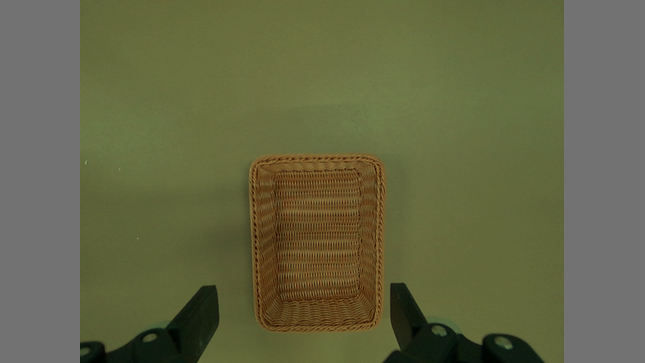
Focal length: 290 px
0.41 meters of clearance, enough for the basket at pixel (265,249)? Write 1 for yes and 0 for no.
1
